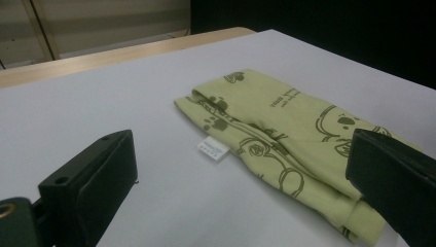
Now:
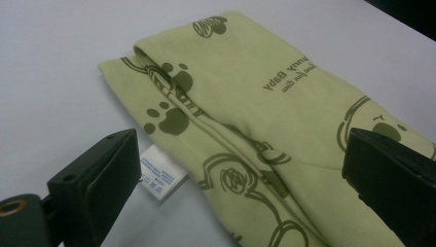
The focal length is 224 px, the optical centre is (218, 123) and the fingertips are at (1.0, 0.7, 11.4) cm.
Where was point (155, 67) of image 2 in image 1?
[205, 99]
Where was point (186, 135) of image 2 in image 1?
[227, 130]
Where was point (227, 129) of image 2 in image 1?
[250, 126]
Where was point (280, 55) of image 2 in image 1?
[278, 88]
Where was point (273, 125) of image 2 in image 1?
[277, 122]
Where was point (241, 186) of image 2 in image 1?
[260, 152]
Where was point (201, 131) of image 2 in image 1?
[235, 128]
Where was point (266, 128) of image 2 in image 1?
[273, 123]
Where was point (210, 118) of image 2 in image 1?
[239, 122]
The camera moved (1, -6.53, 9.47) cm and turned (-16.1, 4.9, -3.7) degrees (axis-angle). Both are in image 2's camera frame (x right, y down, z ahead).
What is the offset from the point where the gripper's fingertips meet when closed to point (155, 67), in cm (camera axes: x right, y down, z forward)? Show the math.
In image 1: (205, 99)
Lens distortion: small
With the camera's turn undone = (205, 99) rotated by (16.1, -4.9, 3.7) degrees = (188, 29)
Disparity in y = 29 - 67 = -38 px
Pixels from centre = 29 - 123 = -94 px
Depth = (focal length · move down - pixels from centre · move ahead) / disparity = (224 · (-6.53) - (-94) · 9.47) / (-38) = (-1462.72 - (-890.18)) / (-38) = -572.54 / (-38) = 15.1 cm
Right of the camera = (x - centre x) · depth / focal length = (155 - 218) · 15.1 / 224 = -4.2 cm
Down from the camera = (y - centre y) · depth / focal length = (67 - 123) · 15.1 / 224 = -3.8 cm
From the fingertips = (right, down, depth) - fingertips = (-4.2, -3.8, 15.1) - (1.0, 0.7, 11.4) = (-5.2, -4.5, 3.7) cm
Would closing now pinch that exact spot? no
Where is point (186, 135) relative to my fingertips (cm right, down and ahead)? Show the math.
In image 1: (227, 130)
Lens distortion: small
With the camera's turn undone = (227, 130) rotated by (16.1, -4.9, 3.7) degrees = (209, 66)
Disparity in y = 66 - 135 = -69 px
Pixels from centre = 66 - 123 = -57 px
Depth = (focal length · move down - pixels from centre · move ahead) / disparity = (224 · (-6.53) - (-57) · 9.47) / (-69) = (-1462.72 - (-539.79)) / (-69) = -922.93 / (-69) = 13.4 cm
Right of the camera = (x - centre x) · depth / focal length = (186 - 218) · 13.4 / 224 = -1.9 cm
Down from the camera = (y - centre y) · depth / focal length = (135 - 123) · 13.4 / 224 = 0.7 cm
From the fingertips = (right, down, depth) - fingertips = (-1.9, 0.7, 13.4) - (1.0, 0.7, 11.4) = (-2.9, 0.0, 2.0) cm
Would closing now pinch that exact spot? no
